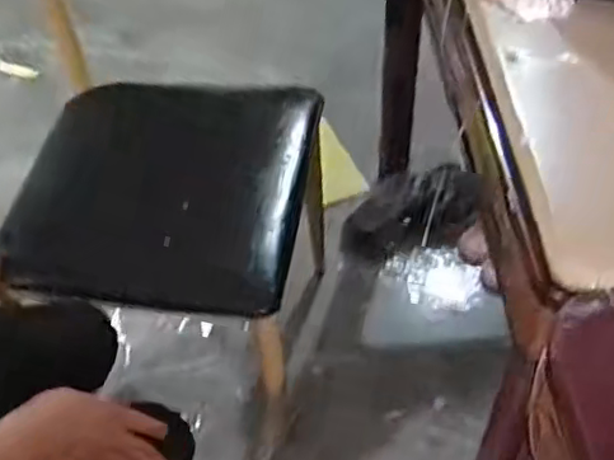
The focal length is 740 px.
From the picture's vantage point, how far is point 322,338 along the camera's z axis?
147.0 cm

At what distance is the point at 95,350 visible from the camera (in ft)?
3.43

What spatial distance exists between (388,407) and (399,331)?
177mm

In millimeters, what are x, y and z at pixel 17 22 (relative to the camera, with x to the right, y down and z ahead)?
(-864, -603, 2397)

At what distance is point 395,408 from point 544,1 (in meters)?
0.80

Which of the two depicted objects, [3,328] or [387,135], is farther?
[387,135]

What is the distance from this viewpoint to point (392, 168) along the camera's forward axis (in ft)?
5.40

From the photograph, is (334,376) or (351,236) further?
(351,236)

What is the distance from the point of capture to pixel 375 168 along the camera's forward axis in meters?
1.76

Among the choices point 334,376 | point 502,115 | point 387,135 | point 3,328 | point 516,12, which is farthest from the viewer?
point 387,135

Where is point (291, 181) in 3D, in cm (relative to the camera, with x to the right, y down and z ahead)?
(-2.2, -7.2, 120.6)

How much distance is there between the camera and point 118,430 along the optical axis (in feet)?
2.43

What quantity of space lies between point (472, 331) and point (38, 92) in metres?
1.34

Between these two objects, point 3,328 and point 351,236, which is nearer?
point 3,328

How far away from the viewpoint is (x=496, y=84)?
696 mm

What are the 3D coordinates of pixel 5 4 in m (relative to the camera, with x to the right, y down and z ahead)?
(-0.881, -0.644, 2.362)

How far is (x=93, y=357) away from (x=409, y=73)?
2.607 feet

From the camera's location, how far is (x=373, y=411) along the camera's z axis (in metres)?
1.35

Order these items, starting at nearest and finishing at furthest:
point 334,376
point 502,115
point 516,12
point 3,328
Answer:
point 502,115 < point 516,12 < point 3,328 < point 334,376

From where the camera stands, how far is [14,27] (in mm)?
2398

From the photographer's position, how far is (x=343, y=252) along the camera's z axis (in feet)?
5.43

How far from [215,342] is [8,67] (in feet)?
3.56

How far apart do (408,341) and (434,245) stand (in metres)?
0.25
